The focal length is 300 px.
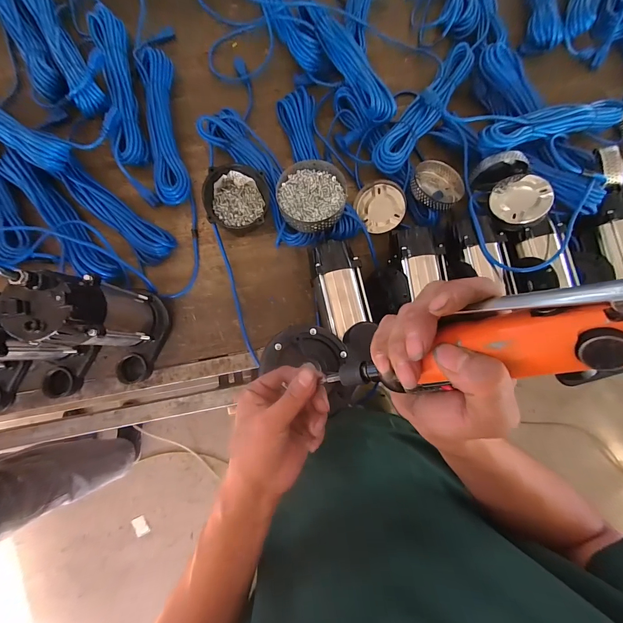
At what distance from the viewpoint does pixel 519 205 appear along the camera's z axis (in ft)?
1.902

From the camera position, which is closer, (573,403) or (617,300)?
(617,300)

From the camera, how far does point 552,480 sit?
28.0 centimetres

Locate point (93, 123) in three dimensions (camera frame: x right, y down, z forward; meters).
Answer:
(-0.476, -0.411, 0.654)

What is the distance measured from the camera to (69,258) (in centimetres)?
58.1

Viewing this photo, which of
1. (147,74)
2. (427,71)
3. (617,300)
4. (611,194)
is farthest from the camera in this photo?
(427,71)

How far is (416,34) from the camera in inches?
28.74

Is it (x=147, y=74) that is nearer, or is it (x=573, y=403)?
(x=147, y=74)

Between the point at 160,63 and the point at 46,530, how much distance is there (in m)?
1.737

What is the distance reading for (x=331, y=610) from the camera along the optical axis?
241 mm

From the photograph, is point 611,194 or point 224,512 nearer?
point 224,512

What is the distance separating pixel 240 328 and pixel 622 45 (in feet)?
3.622

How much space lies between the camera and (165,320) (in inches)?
22.13

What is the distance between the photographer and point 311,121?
25.68 inches

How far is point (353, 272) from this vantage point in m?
0.569

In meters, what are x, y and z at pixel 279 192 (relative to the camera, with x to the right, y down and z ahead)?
(-0.063, -0.235, 0.589)

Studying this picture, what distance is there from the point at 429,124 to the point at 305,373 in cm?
62.6

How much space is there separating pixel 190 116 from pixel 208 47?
0.183m

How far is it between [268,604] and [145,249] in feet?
1.949

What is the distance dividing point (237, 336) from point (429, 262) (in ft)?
1.335

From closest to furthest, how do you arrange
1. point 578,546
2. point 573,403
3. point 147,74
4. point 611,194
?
point 578,546, point 611,194, point 147,74, point 573,403

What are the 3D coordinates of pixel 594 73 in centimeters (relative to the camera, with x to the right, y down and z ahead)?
(69.3, -58.4, 73.4)

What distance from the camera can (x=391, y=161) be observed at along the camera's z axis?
0.599 metres
